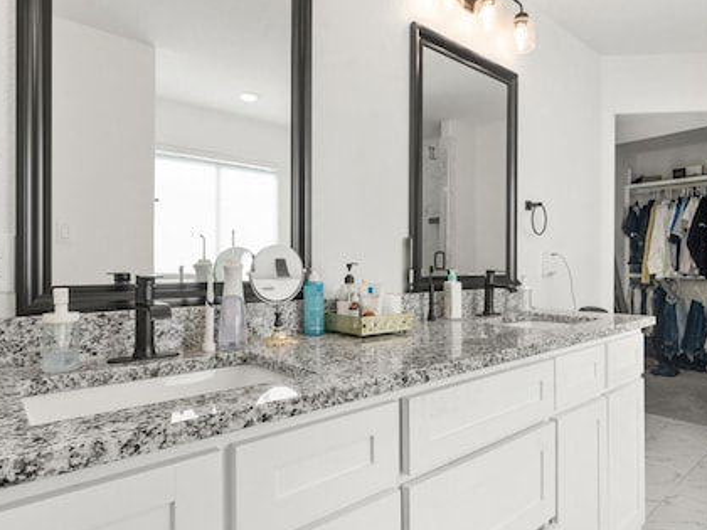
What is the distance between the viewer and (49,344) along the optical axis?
100 cm

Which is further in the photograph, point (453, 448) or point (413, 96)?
point (413, 96)

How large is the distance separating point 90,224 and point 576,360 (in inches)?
55.7

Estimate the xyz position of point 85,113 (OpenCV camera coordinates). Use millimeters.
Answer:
(-614, -348, 1182)

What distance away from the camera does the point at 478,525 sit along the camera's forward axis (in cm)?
113

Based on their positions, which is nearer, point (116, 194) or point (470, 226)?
point (116, 194)

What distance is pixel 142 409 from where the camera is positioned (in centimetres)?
76

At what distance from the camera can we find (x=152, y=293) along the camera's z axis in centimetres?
115

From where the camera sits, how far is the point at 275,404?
0.77 meters

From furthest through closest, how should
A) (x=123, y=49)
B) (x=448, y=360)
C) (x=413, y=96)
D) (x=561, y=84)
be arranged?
(x=561, y=84)
(x=413, y=96)
(x=123, y=49)
(x=448, y=360)

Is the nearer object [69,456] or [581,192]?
[69,456]

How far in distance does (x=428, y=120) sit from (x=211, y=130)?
0.91 m

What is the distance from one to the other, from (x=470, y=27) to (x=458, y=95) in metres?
0.32

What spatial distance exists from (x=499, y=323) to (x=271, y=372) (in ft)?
3.54

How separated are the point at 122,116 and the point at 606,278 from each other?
9.35ft

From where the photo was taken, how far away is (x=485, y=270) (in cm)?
223

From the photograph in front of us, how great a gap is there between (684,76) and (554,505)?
3.03 metres

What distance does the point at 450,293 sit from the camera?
1.90 metres

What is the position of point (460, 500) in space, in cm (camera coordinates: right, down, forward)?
(24, 53, 109)

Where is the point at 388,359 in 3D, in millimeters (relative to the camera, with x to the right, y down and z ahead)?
(79, 211, 1101)

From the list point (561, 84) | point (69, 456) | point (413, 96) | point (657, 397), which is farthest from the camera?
point (657, 397)

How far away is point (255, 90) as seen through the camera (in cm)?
147

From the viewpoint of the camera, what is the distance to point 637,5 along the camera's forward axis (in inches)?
101
